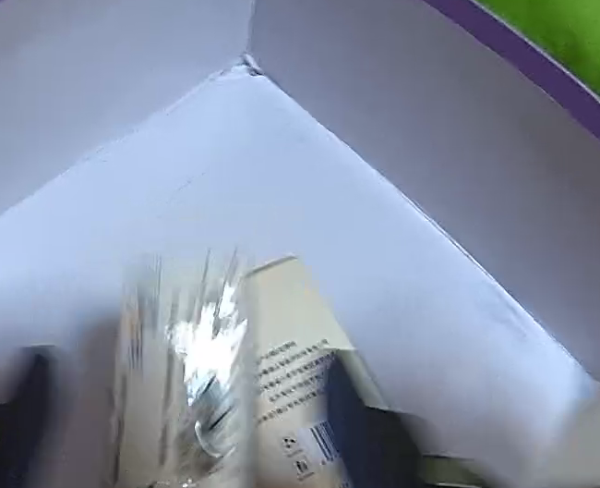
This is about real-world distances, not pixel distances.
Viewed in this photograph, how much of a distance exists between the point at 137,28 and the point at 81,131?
0.180 ft

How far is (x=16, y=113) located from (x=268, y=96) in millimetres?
141

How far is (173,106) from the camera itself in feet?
0.93

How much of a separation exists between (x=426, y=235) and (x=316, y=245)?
2.37 inches

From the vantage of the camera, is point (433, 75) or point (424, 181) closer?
point (433, 75)

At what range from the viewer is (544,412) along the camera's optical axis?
256 mm

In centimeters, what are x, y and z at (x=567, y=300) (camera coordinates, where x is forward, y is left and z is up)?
(25.8, -13.3, -2.9)

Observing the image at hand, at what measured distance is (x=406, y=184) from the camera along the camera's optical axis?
0.29 meters

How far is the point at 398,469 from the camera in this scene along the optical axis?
0.09 meters

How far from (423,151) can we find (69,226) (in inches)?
6.68

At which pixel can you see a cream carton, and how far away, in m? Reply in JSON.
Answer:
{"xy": [301, 394], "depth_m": 0.180}

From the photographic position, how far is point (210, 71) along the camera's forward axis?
0.29m

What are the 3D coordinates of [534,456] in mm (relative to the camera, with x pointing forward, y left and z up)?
(244, -117, -101)

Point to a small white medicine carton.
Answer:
(186, 403)

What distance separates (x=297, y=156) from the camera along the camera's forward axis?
29.0 centimetres

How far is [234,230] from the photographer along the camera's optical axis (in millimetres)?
262

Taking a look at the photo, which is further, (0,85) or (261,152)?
(261,152)

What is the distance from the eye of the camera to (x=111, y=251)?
9.50 inches

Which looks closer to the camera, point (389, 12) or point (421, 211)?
point (389, 12)
